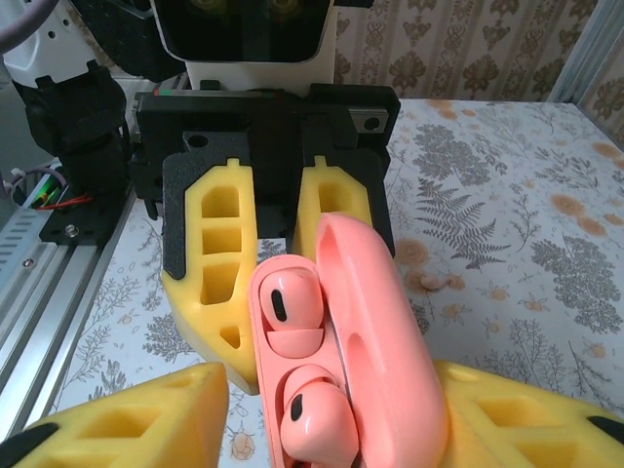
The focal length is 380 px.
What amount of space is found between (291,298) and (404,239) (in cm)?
36.6

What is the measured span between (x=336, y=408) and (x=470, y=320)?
33.2 centimetres

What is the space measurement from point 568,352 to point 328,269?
0.356 m

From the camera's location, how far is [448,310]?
0.373 metres

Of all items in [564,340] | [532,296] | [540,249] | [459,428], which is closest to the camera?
[459,428]

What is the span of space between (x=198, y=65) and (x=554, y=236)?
0.460 metres

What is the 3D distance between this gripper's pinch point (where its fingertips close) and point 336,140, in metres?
0.074

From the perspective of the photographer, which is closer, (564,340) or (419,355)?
(419,355)

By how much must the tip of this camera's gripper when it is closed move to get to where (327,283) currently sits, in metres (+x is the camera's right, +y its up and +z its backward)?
(0.002, 0.023, -0.001)

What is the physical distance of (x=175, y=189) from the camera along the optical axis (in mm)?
108

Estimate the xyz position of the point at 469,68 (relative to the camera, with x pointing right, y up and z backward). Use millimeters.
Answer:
(291, 311, -712)

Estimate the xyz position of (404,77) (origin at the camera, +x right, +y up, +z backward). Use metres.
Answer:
(0.170, 0.297, -0.720)

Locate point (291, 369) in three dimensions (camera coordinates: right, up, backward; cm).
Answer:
(-0.5, -3.1, -8.7)

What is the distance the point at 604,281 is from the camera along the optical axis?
40.6 cm

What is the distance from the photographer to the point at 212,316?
0.325ft

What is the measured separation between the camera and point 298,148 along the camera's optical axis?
0.436ft

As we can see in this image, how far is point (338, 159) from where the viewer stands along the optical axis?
121mm

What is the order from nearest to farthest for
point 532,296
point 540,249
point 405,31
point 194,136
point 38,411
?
point 194,136, point 38,411, point 532,296, point 540,249, point 405,31

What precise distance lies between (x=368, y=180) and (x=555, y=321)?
1.137ft

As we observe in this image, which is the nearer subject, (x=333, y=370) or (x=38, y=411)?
(x=333, y=370)

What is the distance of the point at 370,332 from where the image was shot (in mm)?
71

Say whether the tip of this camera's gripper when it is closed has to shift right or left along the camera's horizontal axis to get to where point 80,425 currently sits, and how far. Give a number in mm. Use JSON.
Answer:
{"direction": "left", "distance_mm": 40}

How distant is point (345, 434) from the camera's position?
0.235 feet

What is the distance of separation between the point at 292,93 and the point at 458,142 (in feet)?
1.645

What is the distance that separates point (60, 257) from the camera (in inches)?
15.59

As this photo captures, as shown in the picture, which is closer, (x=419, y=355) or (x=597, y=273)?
(x=419, y=355)

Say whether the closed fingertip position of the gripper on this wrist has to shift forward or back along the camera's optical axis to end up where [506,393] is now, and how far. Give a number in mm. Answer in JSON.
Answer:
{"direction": "back", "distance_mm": 22}
